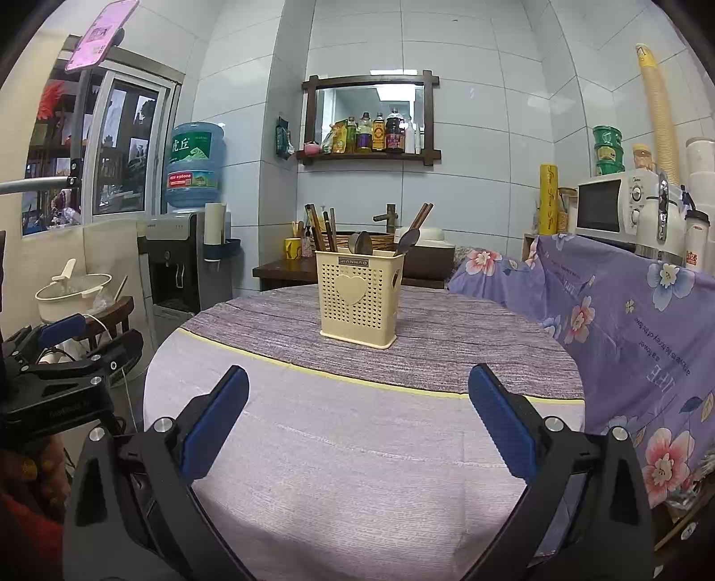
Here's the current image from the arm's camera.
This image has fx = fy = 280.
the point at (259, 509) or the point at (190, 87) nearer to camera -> point at (259, 509)
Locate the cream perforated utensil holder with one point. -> (360, 297)
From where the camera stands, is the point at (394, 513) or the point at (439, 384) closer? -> point at (394, 513)
